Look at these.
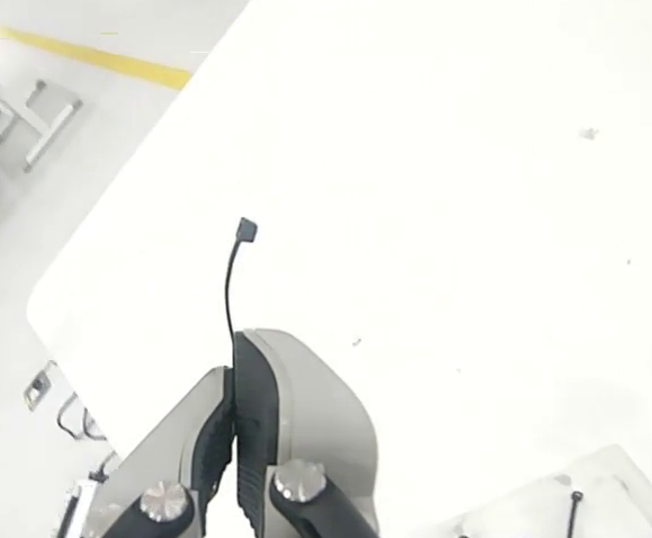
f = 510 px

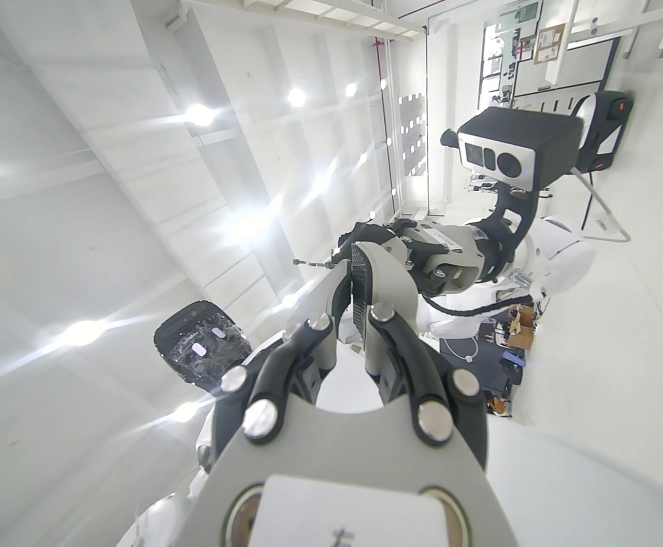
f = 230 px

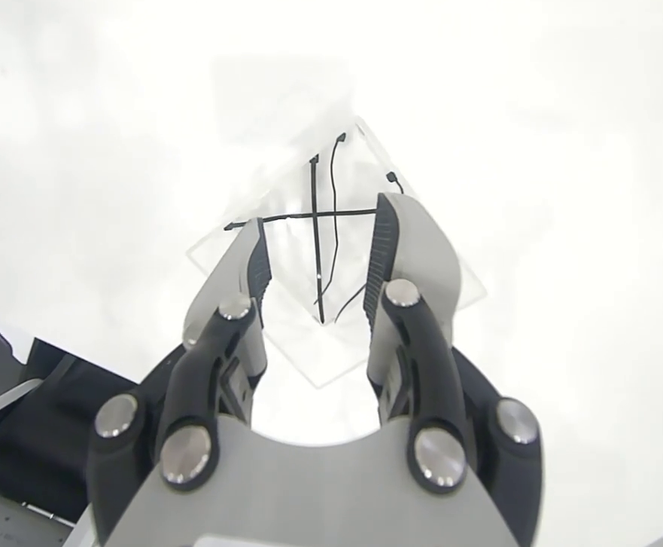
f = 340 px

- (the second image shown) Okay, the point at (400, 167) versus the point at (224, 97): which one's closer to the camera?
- Closer: the point at (224, 97)
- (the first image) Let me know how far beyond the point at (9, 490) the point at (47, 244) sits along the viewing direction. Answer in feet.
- Close to 2 feet.
